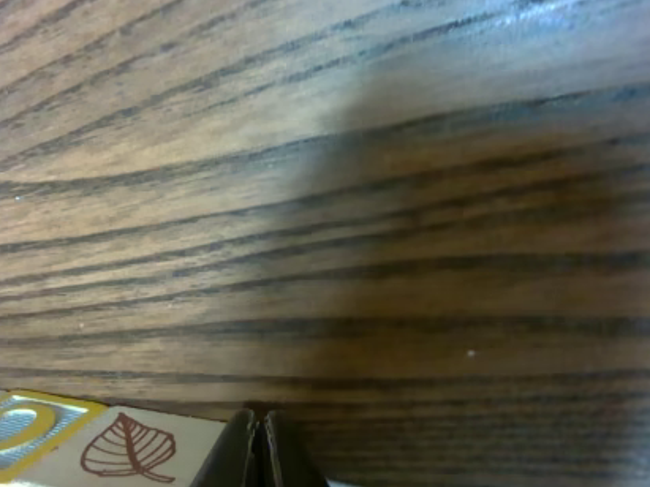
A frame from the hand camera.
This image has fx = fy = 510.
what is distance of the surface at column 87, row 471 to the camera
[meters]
Roughly 0.082 meters.

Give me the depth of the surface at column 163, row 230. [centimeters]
It's roughly 9.5 centimeters from the lens.

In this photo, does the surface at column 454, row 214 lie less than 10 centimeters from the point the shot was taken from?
Yes

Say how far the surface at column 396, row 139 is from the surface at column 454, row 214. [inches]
It comes to 0.6 inches.

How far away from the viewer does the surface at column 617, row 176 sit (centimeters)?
7.6 centimeters.

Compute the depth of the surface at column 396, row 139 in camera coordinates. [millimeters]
Depth: 82 millimeters.

